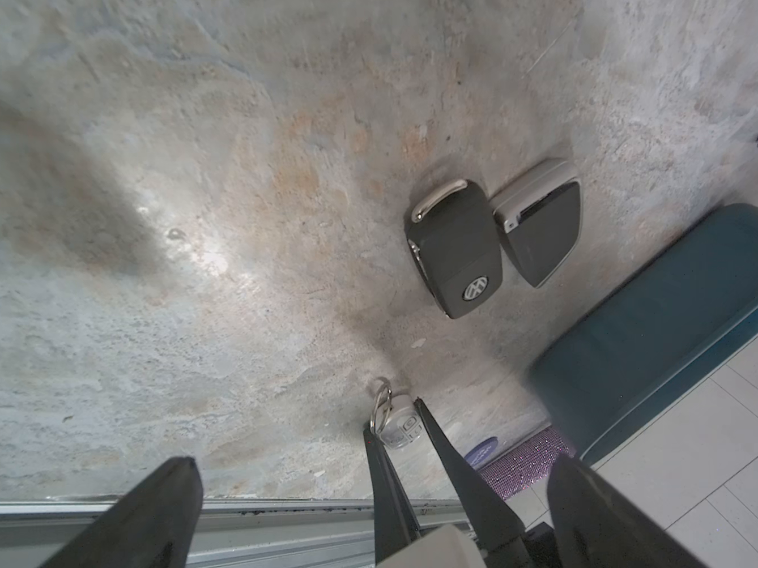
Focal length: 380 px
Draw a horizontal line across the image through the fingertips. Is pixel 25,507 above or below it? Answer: In the image, pixel 25,507 is below the fingertips.
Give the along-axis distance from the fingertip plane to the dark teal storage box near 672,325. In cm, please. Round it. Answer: Estimated 15 centimeters.
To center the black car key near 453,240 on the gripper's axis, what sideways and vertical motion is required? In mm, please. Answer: In the end effector's frame, pointing the fingers straight at the black car key near 453,240 calls for a shift of 28 millimeters right and 30 millimeters up.
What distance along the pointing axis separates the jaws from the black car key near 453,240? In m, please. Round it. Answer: Looks like 0.06 meters.
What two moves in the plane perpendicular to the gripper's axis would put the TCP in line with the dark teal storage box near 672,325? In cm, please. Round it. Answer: In the tool frame, pointing the fingers straight at the dark teal storage box near 672,325 calls for a shift of 21 centimeters right and 7 centimeters down.
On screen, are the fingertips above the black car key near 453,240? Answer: No.
